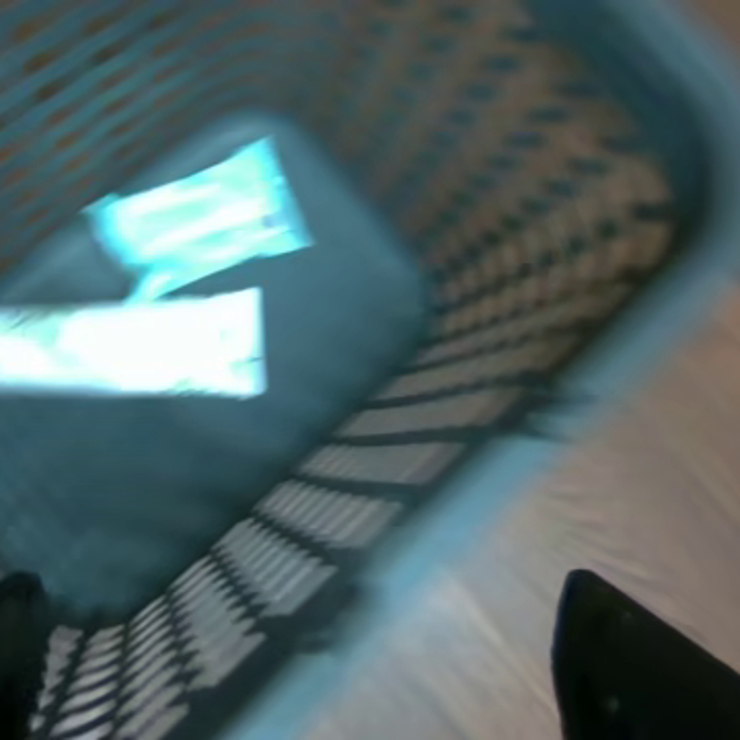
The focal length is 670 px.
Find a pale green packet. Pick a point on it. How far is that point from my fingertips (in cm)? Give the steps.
Where the fingertips would meet: pixel (281, 608), depth ≈ 9.5 cm
Pale green packet: pixel (218, 218), depth ≈ 47.3 cm
Forward = object depth - fingertip depth = 47.3 - 9.5 = 37.8 cm
Right of the fingertips ≈ -4.8 cm
Down from the fingertips ≈ -14.2 cm
Total distance = sqrt(forward^2 + right^2 + down^2) = sqrt(37.8^2 + (-4.8)^2 + (-14.2)^2) = 40.7 cm
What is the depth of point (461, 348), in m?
0.411
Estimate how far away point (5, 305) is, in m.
0.448
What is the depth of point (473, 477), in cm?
23.4
